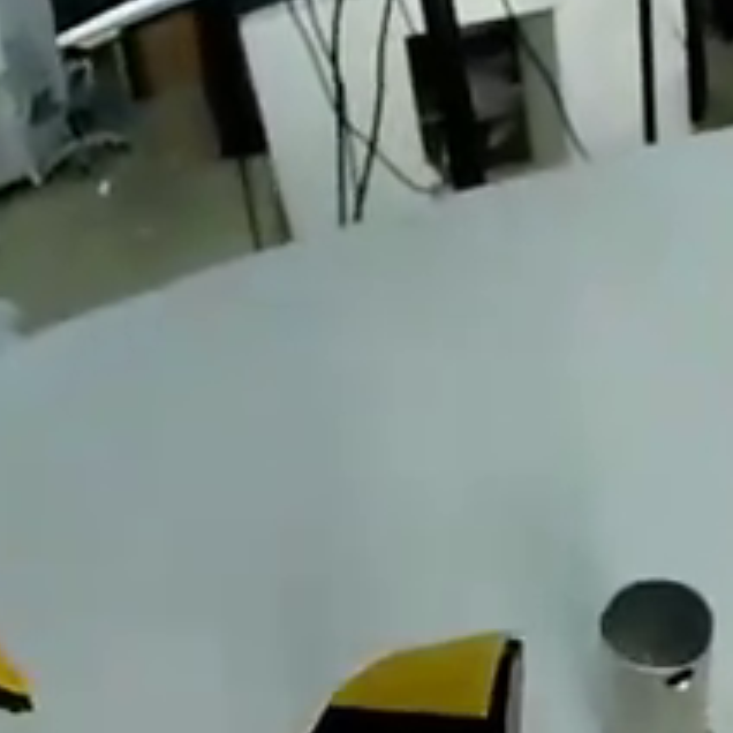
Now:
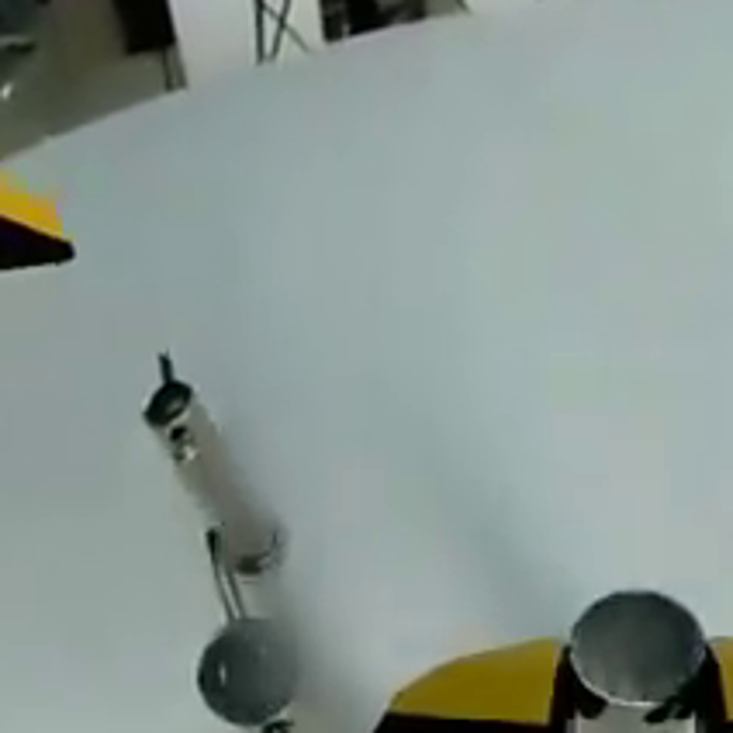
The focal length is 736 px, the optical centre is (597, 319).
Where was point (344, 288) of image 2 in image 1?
[448, 619]
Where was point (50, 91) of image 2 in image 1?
[147, 190]
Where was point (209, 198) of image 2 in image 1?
[269, 438]
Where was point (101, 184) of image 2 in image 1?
[143, 393]
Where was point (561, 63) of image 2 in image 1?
[709, 240]
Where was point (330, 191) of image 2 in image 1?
[425, 445]
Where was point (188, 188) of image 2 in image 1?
[244, 417]
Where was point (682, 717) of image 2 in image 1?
on the gripper
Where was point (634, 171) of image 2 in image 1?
out of view
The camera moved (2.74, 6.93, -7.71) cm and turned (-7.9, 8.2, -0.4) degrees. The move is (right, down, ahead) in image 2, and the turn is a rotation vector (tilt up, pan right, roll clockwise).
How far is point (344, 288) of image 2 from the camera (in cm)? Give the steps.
In image 1: (448, 619)
Lens distortion: too large to triangulate
Estimated depth ≈ 27.1 cm
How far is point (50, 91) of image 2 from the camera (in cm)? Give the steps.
In image 1: (147, 190)
Lens distortion: too large to triangulate
Estimated depth ≈ 242.7 cm
